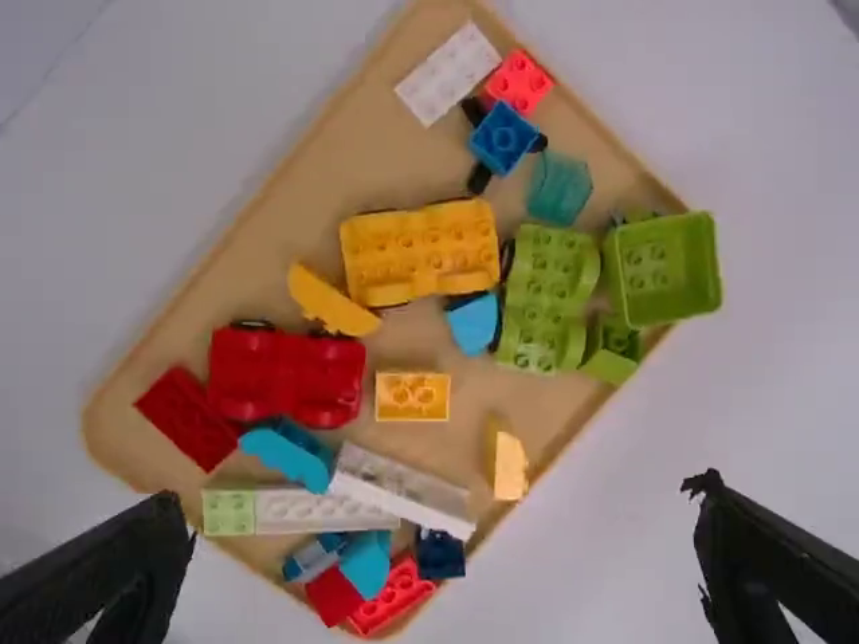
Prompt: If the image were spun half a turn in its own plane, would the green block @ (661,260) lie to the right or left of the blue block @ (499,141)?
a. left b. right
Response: a. left

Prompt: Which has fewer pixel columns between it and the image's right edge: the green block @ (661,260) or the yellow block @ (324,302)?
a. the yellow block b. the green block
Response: b. the green block

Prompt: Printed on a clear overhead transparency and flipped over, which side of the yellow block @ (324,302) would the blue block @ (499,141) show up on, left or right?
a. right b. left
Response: b. left

